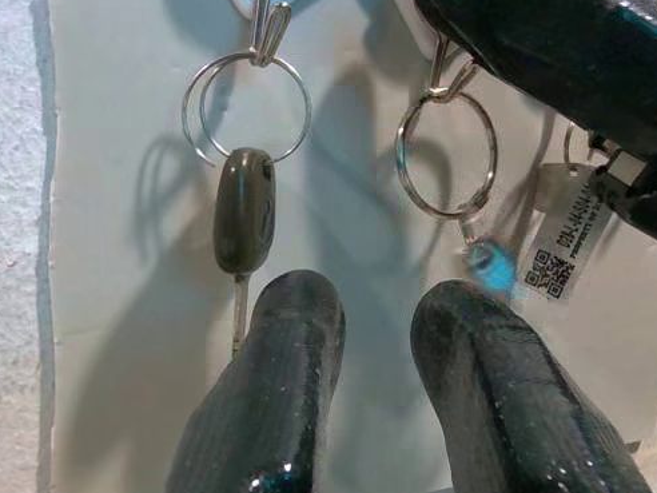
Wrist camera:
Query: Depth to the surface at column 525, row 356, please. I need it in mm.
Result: About 70 millimeters from the camera.
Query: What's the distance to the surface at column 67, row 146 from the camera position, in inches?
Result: 5.5 inches.
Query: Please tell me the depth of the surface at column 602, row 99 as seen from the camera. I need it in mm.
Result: The surface at column 602, row 99 sits about 127 millimeters away.
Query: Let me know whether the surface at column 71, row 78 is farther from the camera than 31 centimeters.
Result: no
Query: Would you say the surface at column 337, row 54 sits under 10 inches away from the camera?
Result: yes
